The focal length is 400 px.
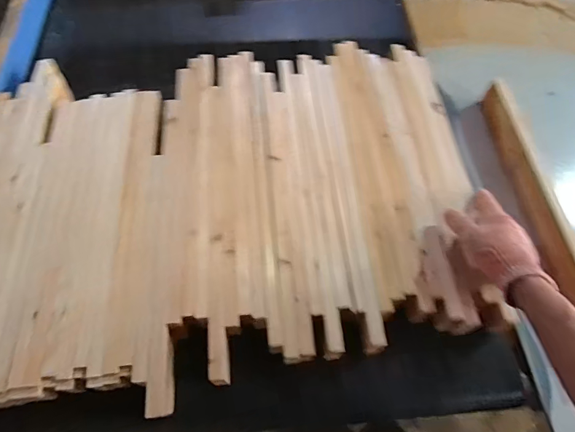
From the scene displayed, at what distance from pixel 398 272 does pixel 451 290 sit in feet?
0.238

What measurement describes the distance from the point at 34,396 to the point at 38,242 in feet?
0.657

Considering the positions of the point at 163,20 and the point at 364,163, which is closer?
the point at 364,163

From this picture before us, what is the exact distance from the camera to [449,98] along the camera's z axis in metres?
0.771

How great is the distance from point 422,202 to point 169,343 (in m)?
0.416

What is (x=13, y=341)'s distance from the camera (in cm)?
49.5

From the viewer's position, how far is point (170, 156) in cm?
63.3

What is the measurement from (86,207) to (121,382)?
0.839ft

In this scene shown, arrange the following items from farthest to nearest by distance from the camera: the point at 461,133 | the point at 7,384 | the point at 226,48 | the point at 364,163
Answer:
1. the point at 226,48
2. the point at 461,133
3. the point at 364,163
4. the point at 7,384

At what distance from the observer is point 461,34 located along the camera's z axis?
844mm

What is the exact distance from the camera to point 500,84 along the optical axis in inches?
27.62

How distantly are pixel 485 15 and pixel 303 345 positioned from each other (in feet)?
2.639

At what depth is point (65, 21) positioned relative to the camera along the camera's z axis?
0.848 m

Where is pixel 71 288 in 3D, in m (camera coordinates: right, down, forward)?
(-0.288, 0.097, 0.530)

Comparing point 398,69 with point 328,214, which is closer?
point 328,214

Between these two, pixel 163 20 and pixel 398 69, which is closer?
pixel 398 69

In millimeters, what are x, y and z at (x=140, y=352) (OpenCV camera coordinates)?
(-182, 170, 495)

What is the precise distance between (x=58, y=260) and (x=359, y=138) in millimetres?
488

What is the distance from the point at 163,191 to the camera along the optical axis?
1.972 ft

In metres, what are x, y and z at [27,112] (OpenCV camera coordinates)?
(-0.436, -0.173, 0.668)

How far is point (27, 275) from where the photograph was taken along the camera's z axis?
0.537 metres

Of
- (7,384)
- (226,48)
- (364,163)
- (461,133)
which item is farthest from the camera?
(226,48)

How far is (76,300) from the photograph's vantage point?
52.4 cm
